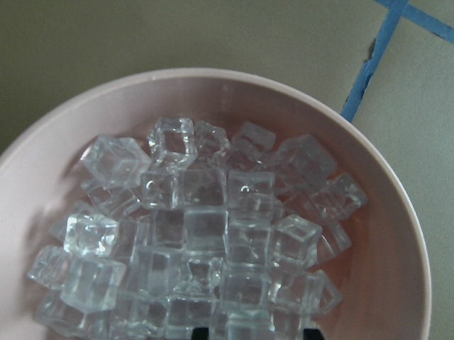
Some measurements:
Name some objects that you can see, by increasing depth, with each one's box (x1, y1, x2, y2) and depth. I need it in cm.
- pink bowl: [0, 69, 431, 340]; 16.5 cm
- clear plastic ice cube: [60, 257, 126, 313]; 16.6 cm
- clear plastic ice cube: [63, 214, 118, 256]; 16.7 cm
- clear plastic ice cube: [82, 135, 151, 188]; 16.8 cm
- clear plastic ice cube: [27, 245, 71, 290]; 16.9 cm
- clear plastic ice cube: [184, 207, 228, 256]; 17.0 cm
- clear plastic ice cube: [126, 246, 182, 300]; 17.1 cm
- clear plastic ice cube: [81, 178, 141, 220]; 17.1 cm
- clear plastic ice cube: [109, 292, 168, 340]; 17.2 cm
- clear plastic ice cube: [225, 218, 271, 268]; 17.2 cm
- clear plastic ice cube: [227, 171, 275, 220]; 17.2 cm
- clear plastic ice cube: [179, 168, 227, 207]; 17.2 cm
- clear plastic ice cube: [165, 295, 215, 340]; 17.3 cm
- clear plastic ice cube: [35, 290, 109, 340]; 17.3 cm
- clear plastic ice cube: [220, 264, 270, 312]; 17.3 cm
- clear plastic ice cube: [148, 117, 197, 171]; 17.4 cm
- clear plastic ice cube: [272, 215, 322, 271]; 17.6 cm
- clear plastic ice cube: [194, 120, 231, 166]; 17.9 cm
- blue tape: [340, 0, 409, 122]; 23.5 cm

